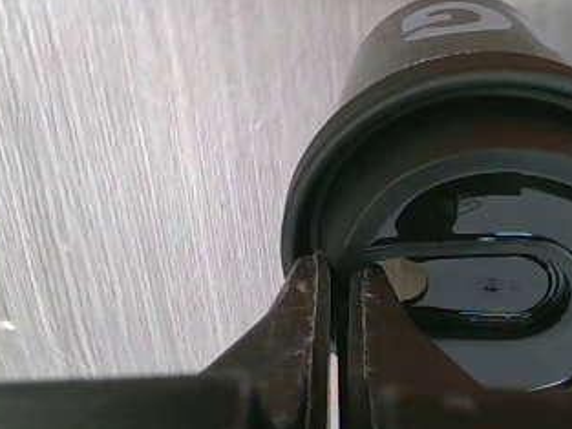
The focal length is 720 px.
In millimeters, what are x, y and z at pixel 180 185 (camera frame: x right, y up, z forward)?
(-51, 15, 356)

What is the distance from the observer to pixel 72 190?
35.2 cm

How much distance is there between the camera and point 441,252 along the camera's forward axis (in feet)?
0.437

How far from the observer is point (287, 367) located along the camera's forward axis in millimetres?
87

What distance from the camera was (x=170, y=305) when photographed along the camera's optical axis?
384 mm

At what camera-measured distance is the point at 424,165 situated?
12.3 centimetres

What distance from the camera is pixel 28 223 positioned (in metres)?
0.357

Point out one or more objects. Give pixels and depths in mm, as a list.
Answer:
- black cup (503, 145): 120 mm
- coffee cup (558, 181): 123 mm

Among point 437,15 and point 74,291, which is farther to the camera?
point 74,291

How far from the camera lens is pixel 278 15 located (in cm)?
32.5

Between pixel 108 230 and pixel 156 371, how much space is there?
0.088 m

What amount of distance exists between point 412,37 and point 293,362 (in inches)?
3.91

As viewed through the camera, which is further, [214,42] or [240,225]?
[240,225]

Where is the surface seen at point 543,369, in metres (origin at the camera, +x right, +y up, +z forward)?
(0.054, -0.033, 0.147)

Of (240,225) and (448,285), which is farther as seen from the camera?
(240,225)

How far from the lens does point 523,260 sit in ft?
0.440

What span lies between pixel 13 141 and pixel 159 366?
0.467 ft

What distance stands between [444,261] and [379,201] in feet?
0.065
